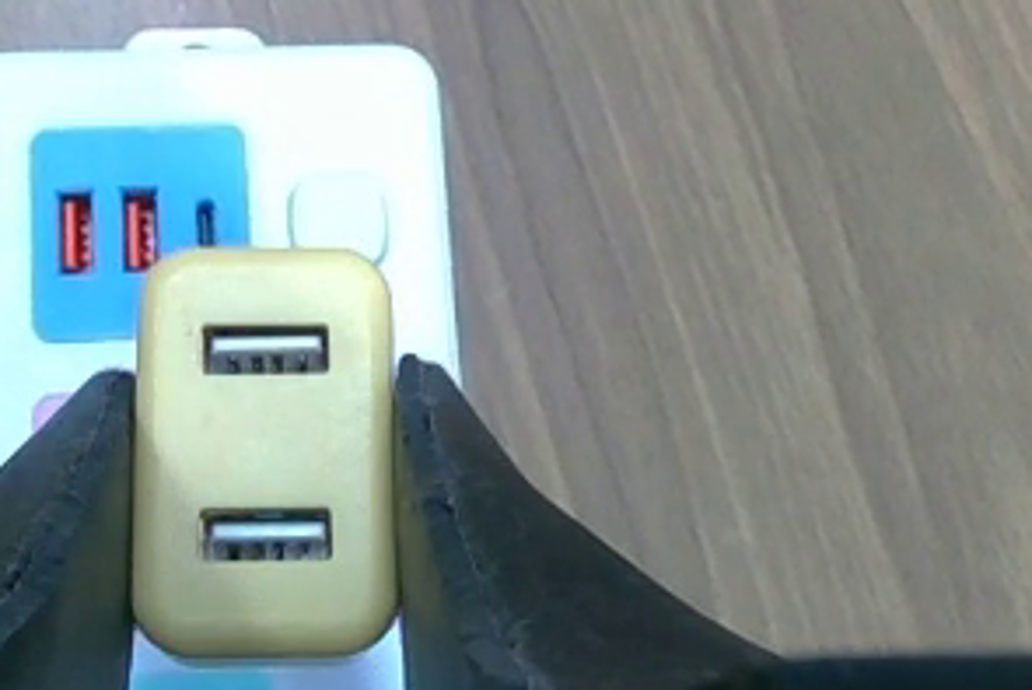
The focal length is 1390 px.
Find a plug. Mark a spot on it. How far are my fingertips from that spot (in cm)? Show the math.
Where the fingertips would meet: pixel (272, 398), depth ≈ 14.9 cm
Plug: pixel (264, 348), depth ≈ 13.8 cm
Ahead = object depth - fingertip depth = 13.8 - 14.9 = -1.1 cm
Right of the fingertips ≈ 0.0 cm
Down from the fingertips ≈ -0.6 cm
Total distance = sqrt(ahead^2 + right^2 + down^2) = sqrt((-1.1)^2 + 0.0^2 + (-0.6)^2) = 1.3 cm
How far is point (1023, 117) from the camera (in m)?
0.272
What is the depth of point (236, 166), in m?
0.220
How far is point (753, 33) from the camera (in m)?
0.269
